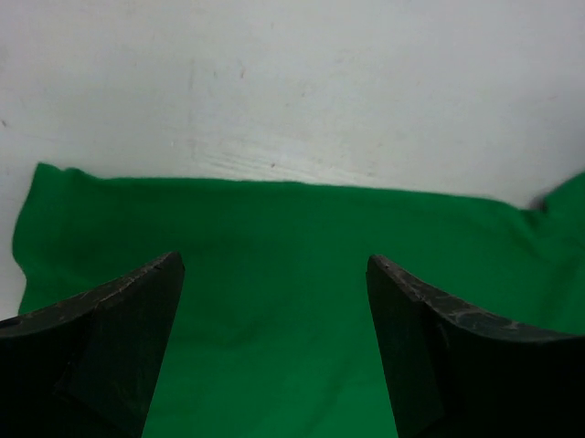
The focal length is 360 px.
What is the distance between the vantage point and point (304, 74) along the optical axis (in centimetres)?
24.8

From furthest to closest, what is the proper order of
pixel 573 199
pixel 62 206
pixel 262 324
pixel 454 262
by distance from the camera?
pixel 573 199 → pixel 454 262 → pixel 262 324 → pixel 62 206

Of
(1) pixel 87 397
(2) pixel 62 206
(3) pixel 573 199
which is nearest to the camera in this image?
(1) pixel 87 397

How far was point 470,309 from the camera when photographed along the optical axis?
87 mm

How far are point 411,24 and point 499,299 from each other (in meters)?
0.23

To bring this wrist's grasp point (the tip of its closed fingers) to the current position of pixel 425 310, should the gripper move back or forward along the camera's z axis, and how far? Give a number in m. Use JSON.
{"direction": "back", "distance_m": 0.062}

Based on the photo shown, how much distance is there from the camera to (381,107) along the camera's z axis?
26.2 cm

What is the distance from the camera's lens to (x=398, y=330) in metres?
0.11

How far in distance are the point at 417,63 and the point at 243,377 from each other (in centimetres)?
26.1

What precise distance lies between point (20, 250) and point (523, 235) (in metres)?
0.37

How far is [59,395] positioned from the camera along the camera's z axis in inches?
2.82

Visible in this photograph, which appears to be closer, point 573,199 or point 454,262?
point 454,262

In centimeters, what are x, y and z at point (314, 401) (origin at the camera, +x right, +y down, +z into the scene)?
(2.2, 13.2, 26.2)

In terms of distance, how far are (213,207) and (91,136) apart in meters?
0.09

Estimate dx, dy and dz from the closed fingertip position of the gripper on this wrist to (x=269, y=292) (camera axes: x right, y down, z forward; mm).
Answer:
(-6, 32, 101)

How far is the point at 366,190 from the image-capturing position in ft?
0.86

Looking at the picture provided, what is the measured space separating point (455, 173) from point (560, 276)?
0.14m

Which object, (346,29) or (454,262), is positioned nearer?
(346,29)

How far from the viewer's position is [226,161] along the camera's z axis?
0.24m

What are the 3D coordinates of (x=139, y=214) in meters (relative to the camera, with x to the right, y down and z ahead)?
(-0.093, -0.005, 0.229)

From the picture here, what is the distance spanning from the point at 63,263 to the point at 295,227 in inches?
5.89

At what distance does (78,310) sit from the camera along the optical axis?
86 mm

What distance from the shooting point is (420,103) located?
10.57 inches

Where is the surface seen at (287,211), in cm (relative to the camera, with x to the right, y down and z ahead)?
(0.1, -0.8, 25.0)

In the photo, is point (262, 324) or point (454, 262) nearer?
point (262, 324)

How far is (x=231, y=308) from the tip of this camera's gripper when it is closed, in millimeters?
109

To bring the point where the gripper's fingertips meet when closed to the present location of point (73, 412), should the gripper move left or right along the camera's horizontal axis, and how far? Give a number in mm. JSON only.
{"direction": "left", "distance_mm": 41}
